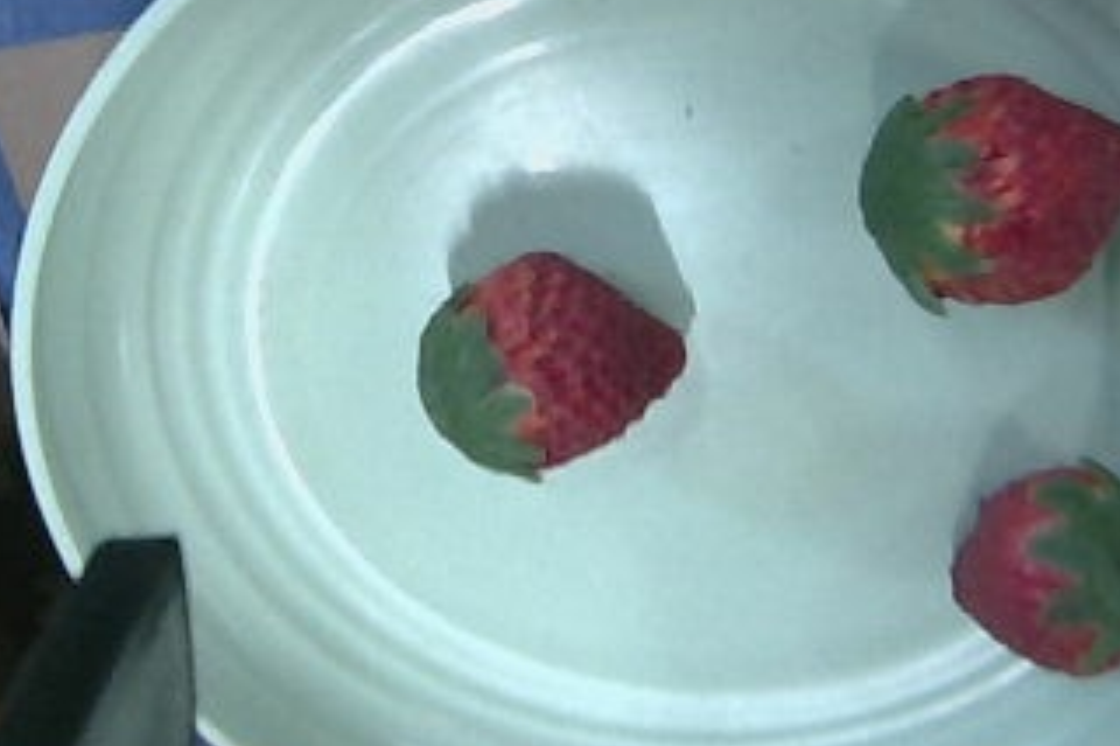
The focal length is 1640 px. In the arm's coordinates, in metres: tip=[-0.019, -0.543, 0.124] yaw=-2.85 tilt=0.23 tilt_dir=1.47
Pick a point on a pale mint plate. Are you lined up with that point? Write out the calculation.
Pale mint plate: at (677, 677)
Where the gripper would land: (703, 190)
Gap right in the image ~ -0.003 m
Gap up in the image ~ -0.094 m
Image right, in the arm's axes = (cos(yaw), sin(yaw)) = (cos(-2.85), sin(-2.85)) = (-0.958, -0.287)
Image up, in the arm's axes = (-sin(yaw), cos(yaw)) = (0.287, -0.958)
Move = gap right * image right + gap up * image up = -0.003 * (-0.958, -0.287) + (-0.094) * (0.287, -0.958) = (-0.024, 0.091) m
Goal = tip + move = (-0.019, -0.543) + (-0.024, 0.091) = (-0.043, -0.452) m
Distance to move = sqrt((-0.024)**2 + 0.091**2) = 0.094 m
Lined up (within 0.02 m)? 0.094 >= 0.02, so no
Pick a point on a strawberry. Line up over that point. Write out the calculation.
Strawberry: at (544, 358)
Where the gripper would land: (703, 190)
Gap right in the image ~ -0.020 m
Gap up in the image ~ -0.015 m
Image right, in the arm's axes = (cos(yaw), sin(yaw)) = (cos(-2.85), sin(-2.85)) = (-0.958, -0.287)
Image up, in the arm's axes = (-sin(yaw), cos(yaw)) = (0.287, -0.958)
Move = gap right * image right + gap up * image up = -0.020 * (-0.958, -0.287) + (-0.015) * (0.287, -0.958) = (0.015, 0.020) m
Goal = tip + move = (-0.019, -0.543) + (0.015, 0.020) = (-0.004, -0.523) m
Distance to move = sqrt(0.015**2 + 0.020**2) = 0.025 m
Lined up before moving (within 0.02 m)? 0.025 >= 0.02, so no
